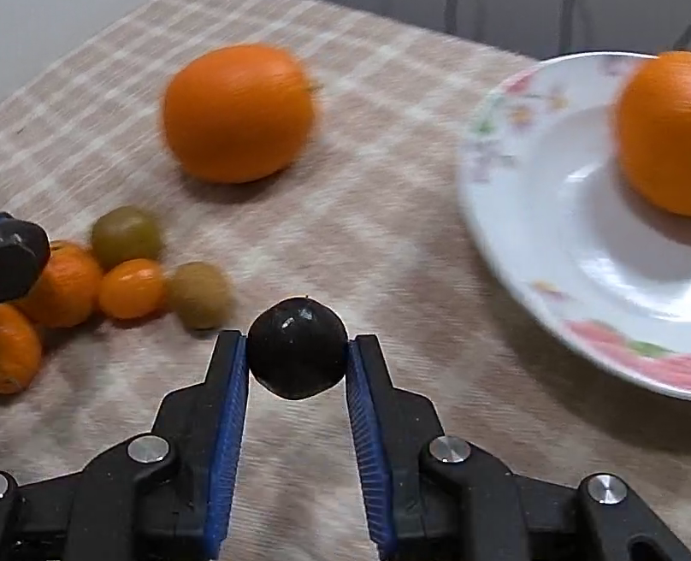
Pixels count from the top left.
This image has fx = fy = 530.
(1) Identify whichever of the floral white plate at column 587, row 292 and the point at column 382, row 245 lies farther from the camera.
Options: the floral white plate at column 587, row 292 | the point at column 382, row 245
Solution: the point at column 382, row 245
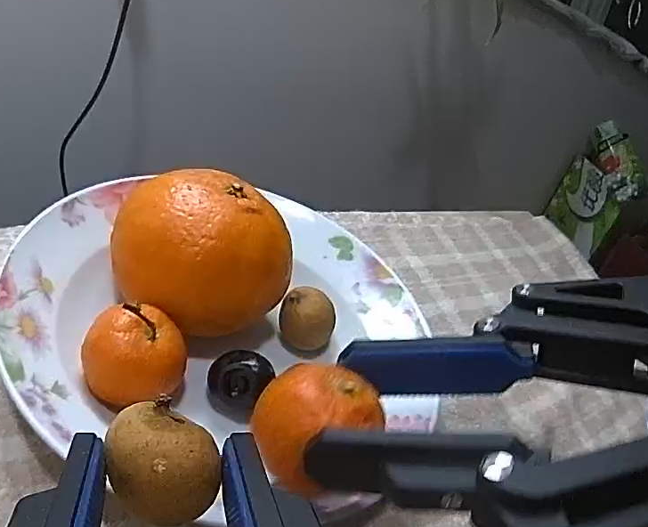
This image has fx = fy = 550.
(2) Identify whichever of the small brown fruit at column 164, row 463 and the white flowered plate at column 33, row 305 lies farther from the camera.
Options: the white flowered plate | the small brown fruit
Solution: the white flowered plate
